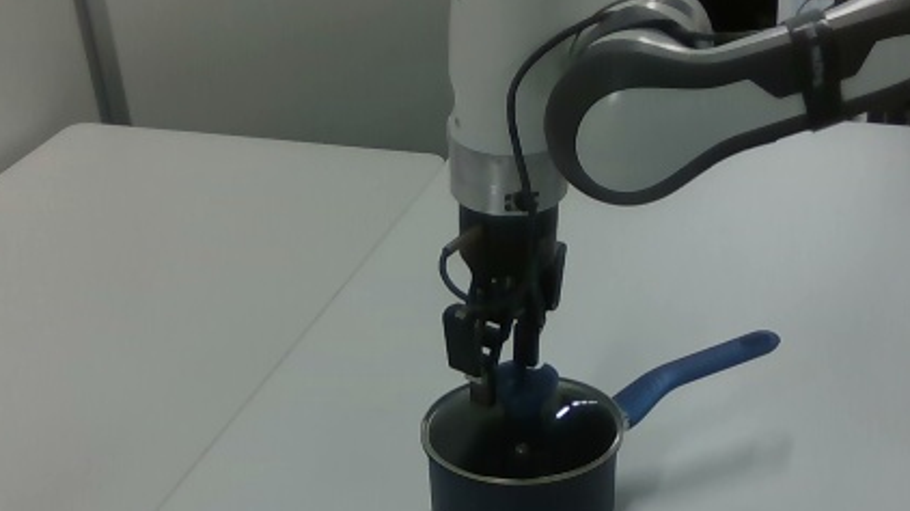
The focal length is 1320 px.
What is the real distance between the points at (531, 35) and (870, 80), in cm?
21.4
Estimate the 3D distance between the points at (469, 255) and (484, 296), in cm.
3.2
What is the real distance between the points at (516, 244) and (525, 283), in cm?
6.7
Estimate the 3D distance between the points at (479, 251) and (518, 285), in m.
0.06
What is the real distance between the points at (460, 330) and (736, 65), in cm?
29.6
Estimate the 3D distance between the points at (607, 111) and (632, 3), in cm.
11.0
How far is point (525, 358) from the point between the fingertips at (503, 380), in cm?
3.1
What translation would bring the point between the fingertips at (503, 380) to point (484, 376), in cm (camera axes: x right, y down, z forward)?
-1.8, -0.1, -4.9
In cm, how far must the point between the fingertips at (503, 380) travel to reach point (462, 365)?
8.0
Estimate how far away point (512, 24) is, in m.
0.84
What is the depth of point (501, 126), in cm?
89.1
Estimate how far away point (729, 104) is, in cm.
77.4
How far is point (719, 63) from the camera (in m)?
0.77
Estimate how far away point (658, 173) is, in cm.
79.9
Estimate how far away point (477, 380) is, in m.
1.03
